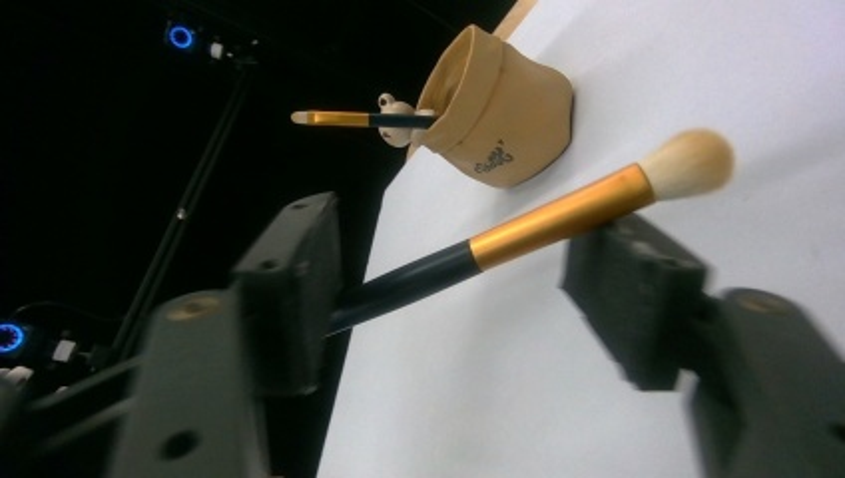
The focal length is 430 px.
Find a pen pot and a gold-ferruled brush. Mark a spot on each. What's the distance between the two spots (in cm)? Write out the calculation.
Pen pot: at (497, 94), depth ~ 23.6 cm
Gold-ferruled brush: at (688, 168), depth ~ 8.1 cm
Gap across the image ~ 6.6 cm
Depth gap = 23.6 - 8.1 = 15.5 cm
Distance = sqrt(gap across the image**2 + depth gap**2) = sqrt(6.6**2 + 15.5**2) = 16.8 cm
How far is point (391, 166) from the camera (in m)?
1.43
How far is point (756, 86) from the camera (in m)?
0.16
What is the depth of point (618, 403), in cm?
16.8
